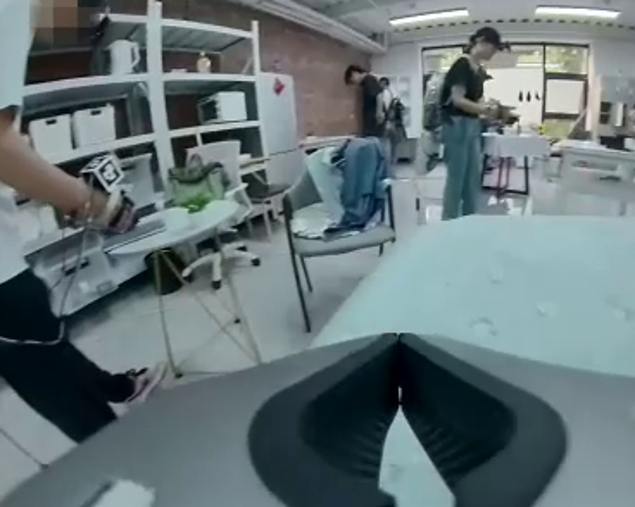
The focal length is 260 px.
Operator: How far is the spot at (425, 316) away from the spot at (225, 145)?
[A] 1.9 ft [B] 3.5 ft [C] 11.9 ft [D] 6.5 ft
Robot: D
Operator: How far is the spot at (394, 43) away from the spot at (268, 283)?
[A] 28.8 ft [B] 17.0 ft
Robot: B
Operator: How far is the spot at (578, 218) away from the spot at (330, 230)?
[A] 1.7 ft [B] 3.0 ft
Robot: B
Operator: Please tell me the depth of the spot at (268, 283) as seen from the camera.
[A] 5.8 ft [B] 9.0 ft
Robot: A
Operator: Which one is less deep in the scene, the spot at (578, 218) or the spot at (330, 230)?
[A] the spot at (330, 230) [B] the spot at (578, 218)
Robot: B
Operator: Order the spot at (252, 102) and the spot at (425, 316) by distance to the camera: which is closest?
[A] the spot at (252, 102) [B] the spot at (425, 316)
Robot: B
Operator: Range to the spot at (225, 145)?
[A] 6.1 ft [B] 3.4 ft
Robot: A
